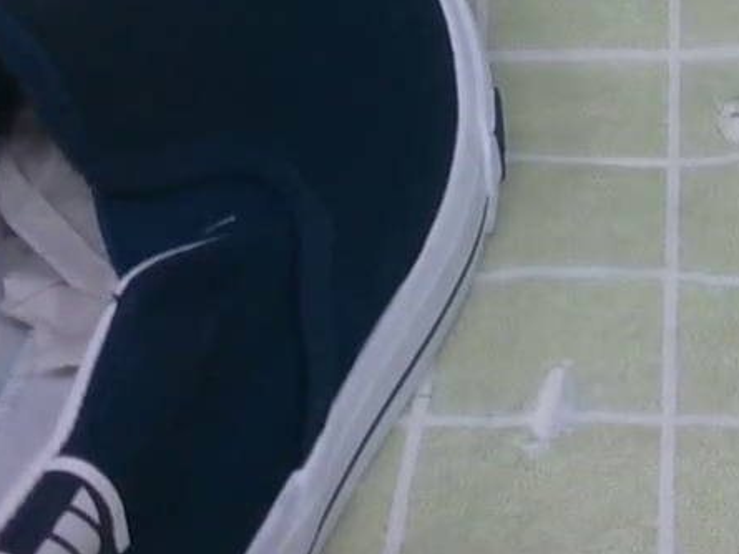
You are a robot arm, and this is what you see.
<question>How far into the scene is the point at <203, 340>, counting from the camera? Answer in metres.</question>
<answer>0.218 metres</answer>
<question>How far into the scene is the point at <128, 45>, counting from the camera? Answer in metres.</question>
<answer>0.245 metres</answer>
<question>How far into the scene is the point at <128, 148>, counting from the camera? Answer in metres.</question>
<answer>0.233 metres</answer>
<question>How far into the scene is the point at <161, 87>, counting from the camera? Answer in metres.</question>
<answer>0.245 metres</answer>
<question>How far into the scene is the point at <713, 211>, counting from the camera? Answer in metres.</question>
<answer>0.299 metres</answer>
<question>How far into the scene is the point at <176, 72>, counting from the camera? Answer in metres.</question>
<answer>0.249 metres</answer>
